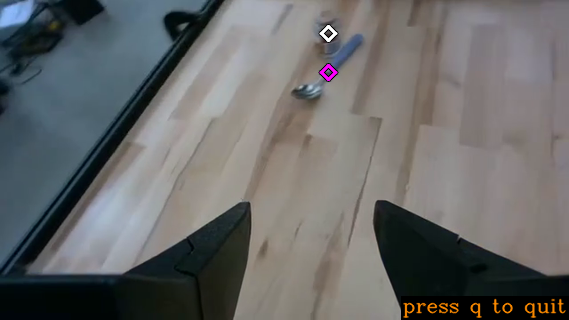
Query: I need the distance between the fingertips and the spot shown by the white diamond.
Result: Around 15 inches to the spot shown by the white diamond.
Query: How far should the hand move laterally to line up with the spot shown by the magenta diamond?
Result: 2 inches right or so.
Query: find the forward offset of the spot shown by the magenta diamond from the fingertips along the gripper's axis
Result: 14 inches more.
